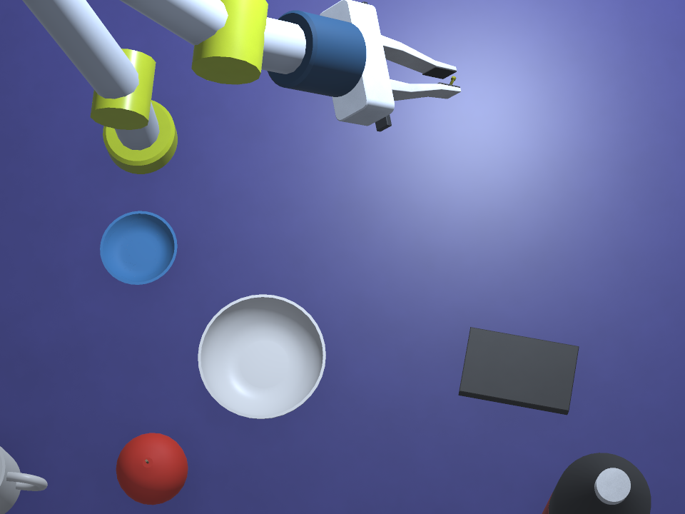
So how far away from us is the spot at pixel x=606, y=466 in this picture? Tell me briefly.
Maybe 1.59 m.
Which sits closer to the camera, the bowl near x=262, y=356 or the bottle near x=600, y=487, in this frame? Answer in a sentence.
The bottle is closer.
Camera-to-mug near x=15, y=482 range? Answer in a sentence.
It's about 1.84 m away.
Say the depth of the box near x=519, y=370. Answer in a sentence.
It's 1.87 m away.
